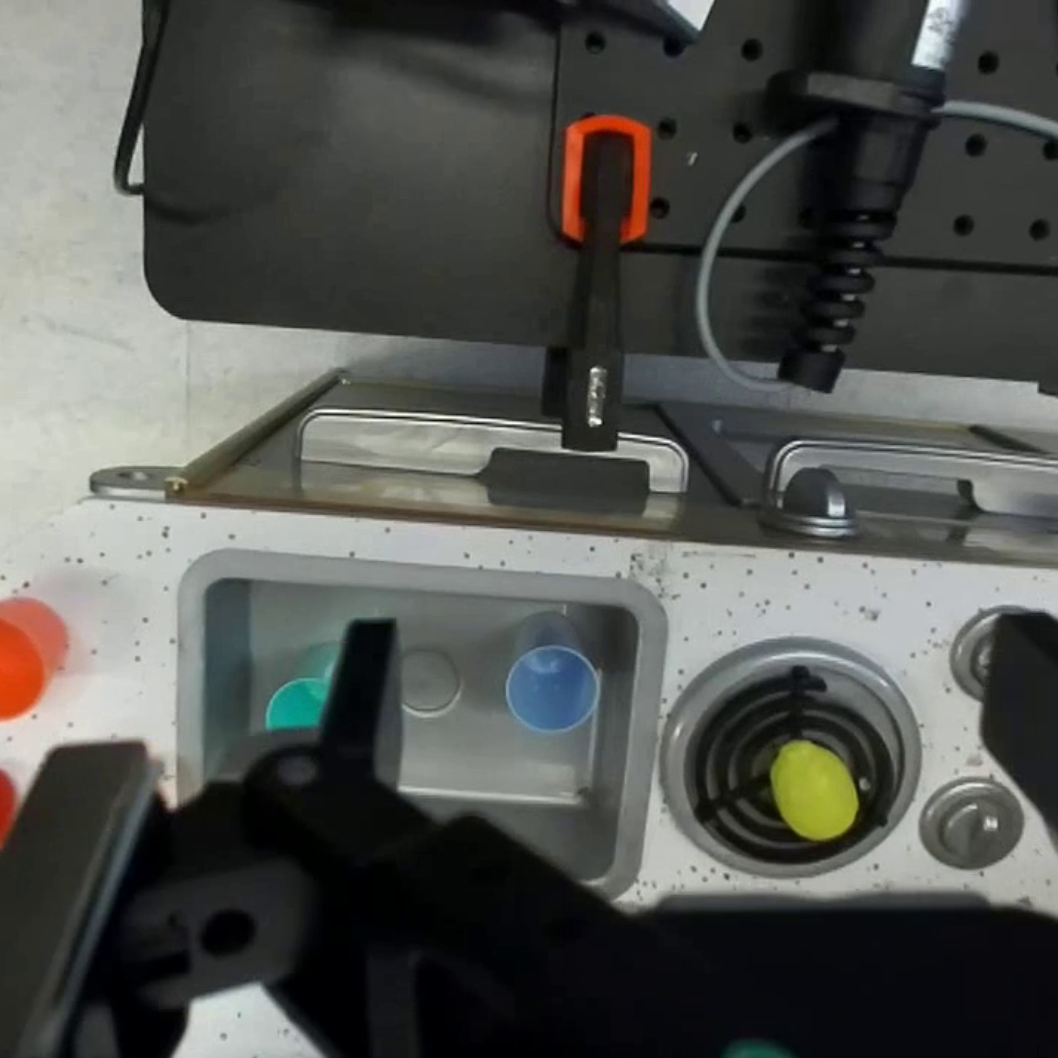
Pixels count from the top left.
Q: Determine whether the yellow lemon is wider than 7 cm. True or false?
A: False.
Q: What depth would a depth sensor at the camera report for the blue cup at x=551, y=692?
A: Around 56.3 cm.
Q: distance camera the yellow lemon
A: Around 52.5 cm.
